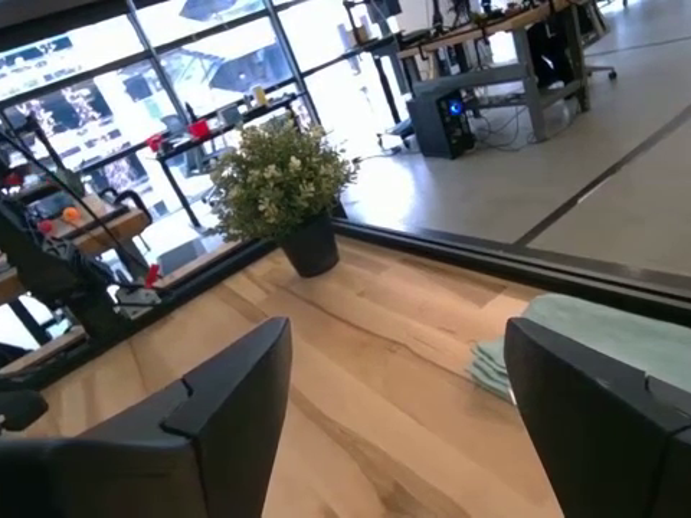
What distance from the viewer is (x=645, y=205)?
6.102 feet

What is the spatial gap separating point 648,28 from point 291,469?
485.7 cm

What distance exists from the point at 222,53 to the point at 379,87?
1231 mm

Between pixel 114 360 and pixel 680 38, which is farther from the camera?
pixel 680 38

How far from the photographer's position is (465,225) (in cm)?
224.5

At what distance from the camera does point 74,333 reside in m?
0.746

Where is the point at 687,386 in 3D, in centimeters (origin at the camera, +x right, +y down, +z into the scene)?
(22.8, 8.5, 29.8)

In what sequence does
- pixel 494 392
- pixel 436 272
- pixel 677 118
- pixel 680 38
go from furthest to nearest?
1. pixel 680 38
2. pixel 677 118
3. pixel 436 272
4. pixel 494 392

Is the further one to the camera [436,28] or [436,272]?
[436,28]

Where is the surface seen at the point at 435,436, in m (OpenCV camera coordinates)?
(0.068, 0.133, 0.346)

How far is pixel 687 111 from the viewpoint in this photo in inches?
97.50

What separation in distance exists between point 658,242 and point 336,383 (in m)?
1.658

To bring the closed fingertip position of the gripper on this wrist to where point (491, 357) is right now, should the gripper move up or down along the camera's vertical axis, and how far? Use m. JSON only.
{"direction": "down", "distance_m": 0.064}

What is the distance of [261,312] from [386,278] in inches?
6.76

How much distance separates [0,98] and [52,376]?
3699 mm

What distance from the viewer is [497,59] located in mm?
2970

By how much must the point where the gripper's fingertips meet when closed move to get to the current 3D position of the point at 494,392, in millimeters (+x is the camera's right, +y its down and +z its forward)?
(102, 86, 253)

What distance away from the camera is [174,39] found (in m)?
3.572

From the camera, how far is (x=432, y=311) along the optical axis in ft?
1.590

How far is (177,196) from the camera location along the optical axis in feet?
11.756

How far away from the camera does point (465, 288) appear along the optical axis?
1.631 feet

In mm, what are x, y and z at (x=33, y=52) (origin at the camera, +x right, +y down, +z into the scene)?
(-2222, -1476, 3420)

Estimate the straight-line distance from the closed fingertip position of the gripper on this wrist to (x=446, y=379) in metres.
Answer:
0.306

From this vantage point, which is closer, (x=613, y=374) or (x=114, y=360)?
(x=613, y=374)

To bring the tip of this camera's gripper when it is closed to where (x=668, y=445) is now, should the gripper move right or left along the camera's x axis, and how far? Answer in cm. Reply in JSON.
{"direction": "right", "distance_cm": 2.5}

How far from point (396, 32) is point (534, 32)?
88.1 centimetres

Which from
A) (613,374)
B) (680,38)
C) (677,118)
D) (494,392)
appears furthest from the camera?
(680,38)
